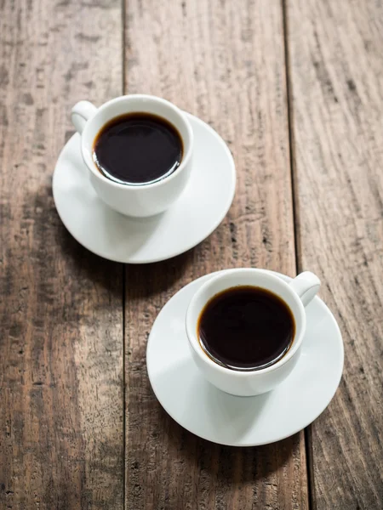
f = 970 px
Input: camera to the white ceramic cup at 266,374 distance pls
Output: 55.4 cm
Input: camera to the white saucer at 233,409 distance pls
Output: 59.1 cm
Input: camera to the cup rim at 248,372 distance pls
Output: 55.6 cm
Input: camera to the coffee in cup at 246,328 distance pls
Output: 58.9 cm
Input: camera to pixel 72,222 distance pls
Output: 64.6 cm
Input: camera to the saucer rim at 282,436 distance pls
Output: 58.3 cm
